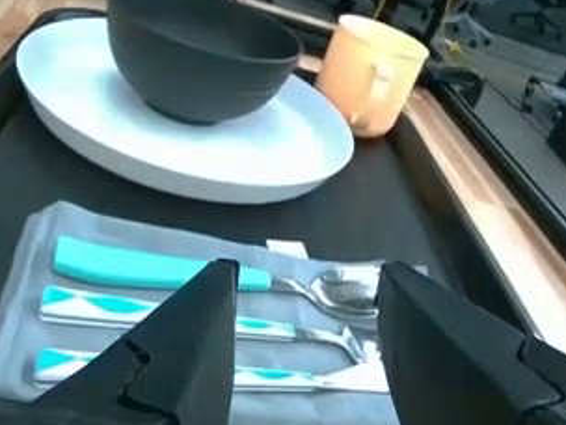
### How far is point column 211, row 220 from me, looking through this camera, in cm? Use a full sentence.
Along the camera's viewing axis, point column 211, row 220 is 38.3 centimetres out.

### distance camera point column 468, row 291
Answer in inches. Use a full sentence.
Relative to the camera, point column 468, row 291 sits at a depth of 16.4 inches.

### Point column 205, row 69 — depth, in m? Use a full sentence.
Point column 205, row 69 appears at a camera distance of 0.399 metres.

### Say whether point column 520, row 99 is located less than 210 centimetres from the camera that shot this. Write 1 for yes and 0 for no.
0

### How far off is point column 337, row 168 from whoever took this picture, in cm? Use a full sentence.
Point column 337, row 168 appears at a camera distance of 44.0 centimetres.

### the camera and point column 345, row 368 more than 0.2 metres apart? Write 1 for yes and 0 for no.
1

